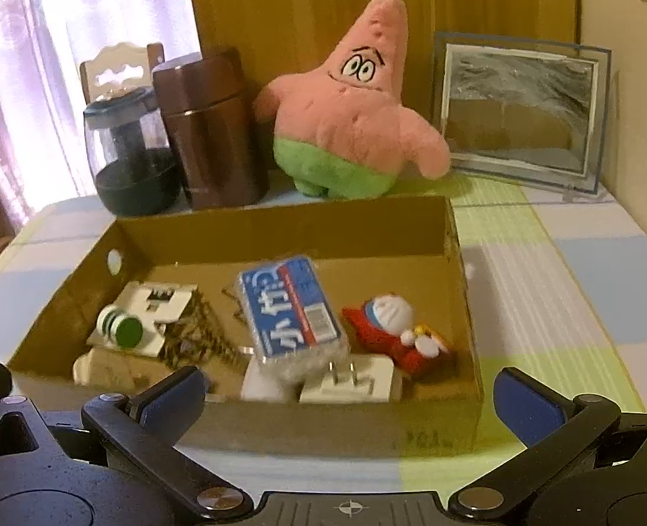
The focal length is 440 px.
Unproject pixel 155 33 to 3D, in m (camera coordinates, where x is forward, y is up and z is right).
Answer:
(1.241, 0.744, -0.557)

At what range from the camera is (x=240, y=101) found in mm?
488

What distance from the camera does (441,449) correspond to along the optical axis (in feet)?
0.79

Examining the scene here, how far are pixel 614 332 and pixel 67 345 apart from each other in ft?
1.53

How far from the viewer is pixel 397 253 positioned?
41.5cm

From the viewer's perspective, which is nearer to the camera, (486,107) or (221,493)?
(221,493)

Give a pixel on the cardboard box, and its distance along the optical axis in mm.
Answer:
(461, 281), 286 mm

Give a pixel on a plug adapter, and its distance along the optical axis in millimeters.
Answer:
(351,378), 271 millimeters

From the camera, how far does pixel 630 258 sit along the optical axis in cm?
36.2

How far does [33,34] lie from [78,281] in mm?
1434

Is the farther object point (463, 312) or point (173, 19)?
point (173, 19)

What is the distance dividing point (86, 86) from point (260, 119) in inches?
40.45

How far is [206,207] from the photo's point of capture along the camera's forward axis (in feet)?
1.78

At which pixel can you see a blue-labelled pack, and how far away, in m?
(291, 310), 0.282 m

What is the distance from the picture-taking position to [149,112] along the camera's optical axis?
0.50 m

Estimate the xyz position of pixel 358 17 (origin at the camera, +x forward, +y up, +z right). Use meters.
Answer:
(0.490, 0.303, 0.040)

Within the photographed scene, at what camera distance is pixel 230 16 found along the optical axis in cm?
49.5

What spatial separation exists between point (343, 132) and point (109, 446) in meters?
0.41

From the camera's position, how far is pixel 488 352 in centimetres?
31.0

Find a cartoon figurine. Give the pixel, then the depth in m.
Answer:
(392, 328), 0.293 m
